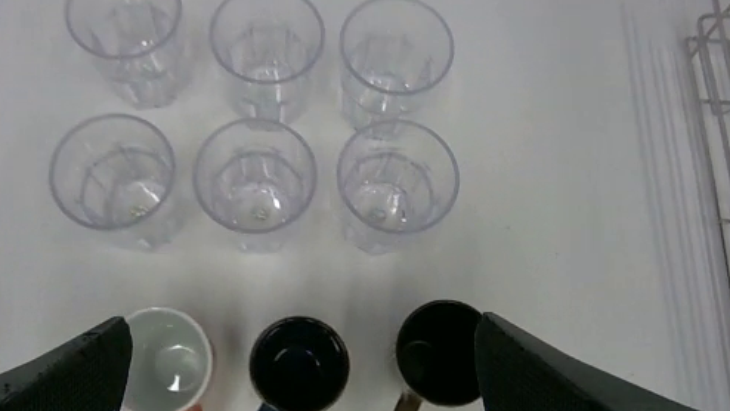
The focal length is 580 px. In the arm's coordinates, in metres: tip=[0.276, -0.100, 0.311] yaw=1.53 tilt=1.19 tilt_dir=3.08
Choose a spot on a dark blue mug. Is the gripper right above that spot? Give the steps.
Dark blue mug: at (299, 364)
Where the gripper would land: (282, 395)
Offset right in the picture ~ 0.013 m
Offset up in the picture ~ 0.025 m
Picture right, in the arm's axes = (cos(yaw), sin(yaw)) = (cos(1.53), sin(1.53)) = (0.041, 0.999)
Picture up, in the arm's axes = (-sin(yaw), cos(yaw)) = (-0.999, 0.041)
Move = offset right * picture right + offset up * picture up = 0.013 * (0.041, 0.999) + 0.025 * (-0.999, 0.041) = (-0.024, 0.014) m
Target = tip + move = (0.276, -0.100) + (-0.024, 0.014) = (0.252, -0.086) m
Distance to move = sqrt((-0.024)**2 + 0.014**2) = 0.028 m
Lined up (within 0.02 m)? 0.028 >= 0.02, so no
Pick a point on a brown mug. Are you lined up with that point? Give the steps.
Brown mug: at (436, 334)
Where the gripper would land: (282, 395)
Offset right in the picture ~ 0.108 m
Offset up in the picture ~ 0.041 m
Picture right, in the arm's axes = (cos(yaw), sin(yaw)) = (cos(1.53), sin(1.53)) = (0.041, 0.999)
Picture up, in the arm's axes = (-sin(yaw), cos(yaw)) = (-0.999, 0.041)
Move = offset right * picture right + offset up * picture up = 0.108 * (0.041, 0.999) + 0.041 * (-0.999, 0.041) = (-0.037, 0.110) m
Target = tip + move = (0.276, -0.100) + (-0.037, 0.110) = (0.239, 0.010) m
Distance to move = sqrt((-0.037)**2 + 0.110**2) = 0.116 m
Lined up (within 0.02 m)? 0.116 >= 0.02, so no
